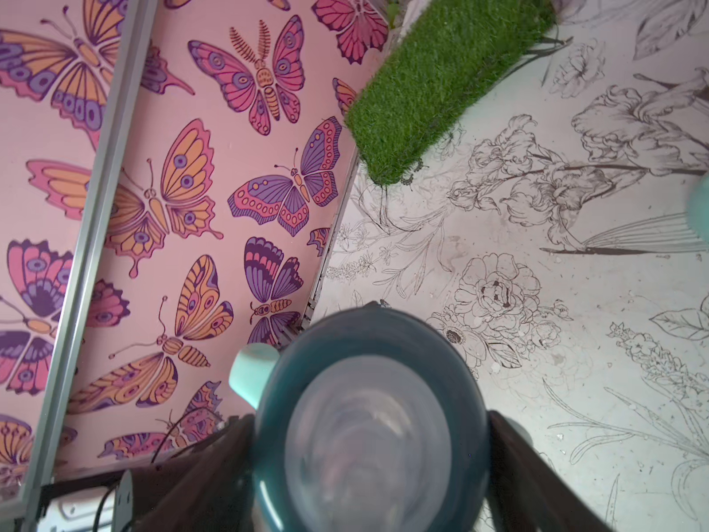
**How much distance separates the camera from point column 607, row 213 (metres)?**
About 0.308 metres

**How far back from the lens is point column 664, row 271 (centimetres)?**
About 27.1 centimetres

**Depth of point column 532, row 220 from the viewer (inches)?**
About 14.3 inches

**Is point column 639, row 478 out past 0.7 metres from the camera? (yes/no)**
No

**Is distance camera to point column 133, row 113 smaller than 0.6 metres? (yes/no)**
Yes

